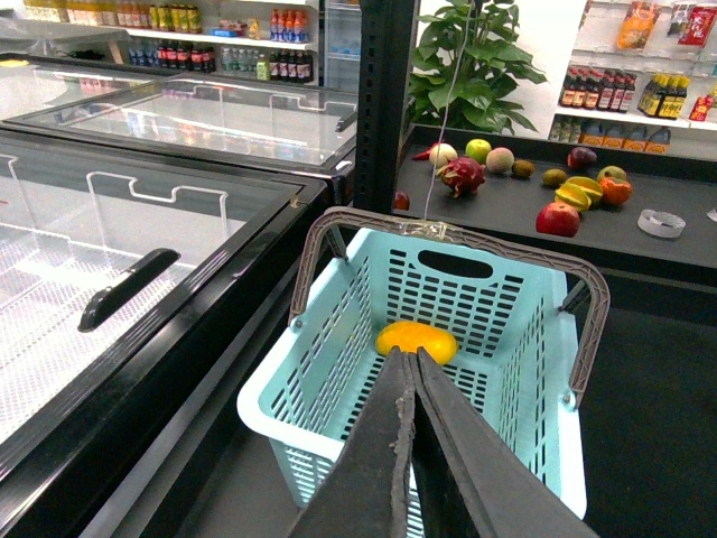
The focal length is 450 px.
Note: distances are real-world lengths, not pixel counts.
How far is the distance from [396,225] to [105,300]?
1.197 ft

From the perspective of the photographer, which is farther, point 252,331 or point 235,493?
point 252,331

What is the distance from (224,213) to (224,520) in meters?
0.60

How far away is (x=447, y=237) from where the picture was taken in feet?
1.36

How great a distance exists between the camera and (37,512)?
340 mm

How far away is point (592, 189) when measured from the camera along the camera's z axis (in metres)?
1.24

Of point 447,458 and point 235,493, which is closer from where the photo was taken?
point 447,458

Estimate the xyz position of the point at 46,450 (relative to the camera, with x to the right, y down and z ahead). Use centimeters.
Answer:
(-26.2, 14.7, 37.2)

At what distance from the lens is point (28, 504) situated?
334 mm

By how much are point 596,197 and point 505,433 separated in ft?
3.07

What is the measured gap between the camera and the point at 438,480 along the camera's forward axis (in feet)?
0.24

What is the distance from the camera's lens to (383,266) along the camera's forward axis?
0.67m

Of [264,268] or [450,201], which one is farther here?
[450,201]

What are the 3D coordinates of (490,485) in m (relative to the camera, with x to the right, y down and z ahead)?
(0.018, 0.029, 0.061)

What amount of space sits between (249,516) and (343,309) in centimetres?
25.7

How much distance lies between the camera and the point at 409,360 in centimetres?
9.0

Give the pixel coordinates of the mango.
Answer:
(417,341)

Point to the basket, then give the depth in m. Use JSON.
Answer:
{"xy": [527, 336], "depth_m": 0.607}

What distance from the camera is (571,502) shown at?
1.076 ft
